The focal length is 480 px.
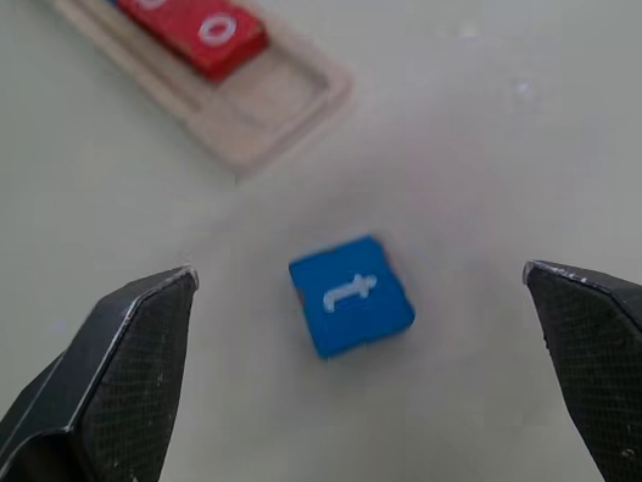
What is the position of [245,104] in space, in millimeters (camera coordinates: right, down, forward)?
(-28, -52, 182)

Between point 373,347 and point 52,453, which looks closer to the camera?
point 52,453

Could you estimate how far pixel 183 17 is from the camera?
0.633 feet

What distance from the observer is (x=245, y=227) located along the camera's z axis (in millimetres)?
160

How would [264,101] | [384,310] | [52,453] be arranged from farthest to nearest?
[264,101], [384,310], [52,453]

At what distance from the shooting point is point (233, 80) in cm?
18.7

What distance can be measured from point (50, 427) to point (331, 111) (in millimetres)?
150

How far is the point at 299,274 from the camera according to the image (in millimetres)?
142

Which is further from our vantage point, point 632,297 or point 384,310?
point 384,310

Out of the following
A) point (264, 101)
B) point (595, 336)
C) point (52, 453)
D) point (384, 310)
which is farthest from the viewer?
point (264, 101)

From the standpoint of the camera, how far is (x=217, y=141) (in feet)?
0.572

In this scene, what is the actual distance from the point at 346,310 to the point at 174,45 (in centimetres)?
12.8

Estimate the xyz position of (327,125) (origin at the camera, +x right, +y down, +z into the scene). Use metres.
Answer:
(0.002, -0.043, 0.180)

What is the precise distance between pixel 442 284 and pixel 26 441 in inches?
4.58

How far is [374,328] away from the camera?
13.1 centimetres

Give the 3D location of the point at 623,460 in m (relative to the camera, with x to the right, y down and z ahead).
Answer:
(0.045, 0.033, 0.070)

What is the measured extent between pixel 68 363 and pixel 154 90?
0.146 meters

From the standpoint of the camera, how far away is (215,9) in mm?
194

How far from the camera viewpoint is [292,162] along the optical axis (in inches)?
6.82

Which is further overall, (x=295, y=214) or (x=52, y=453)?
(x=295, y=214)

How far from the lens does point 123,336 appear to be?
0.219 ft

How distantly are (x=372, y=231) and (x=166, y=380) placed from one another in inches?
3.60
